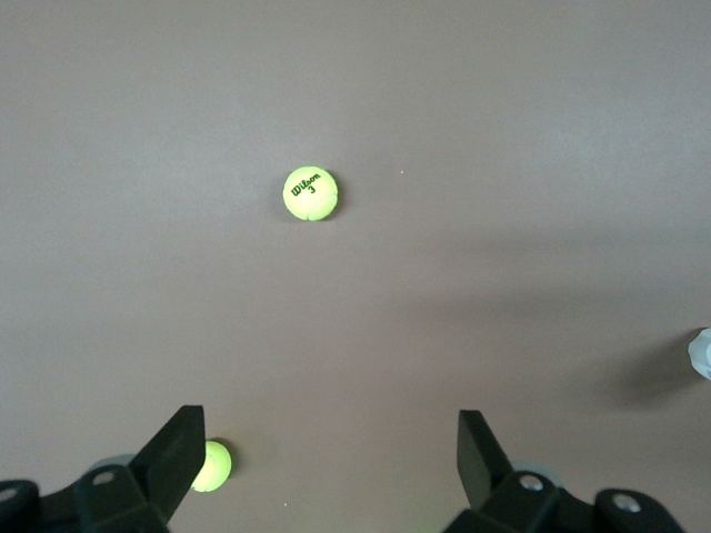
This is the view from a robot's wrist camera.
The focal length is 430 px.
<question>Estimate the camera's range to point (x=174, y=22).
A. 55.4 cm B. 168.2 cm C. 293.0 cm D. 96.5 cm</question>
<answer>A</answer>
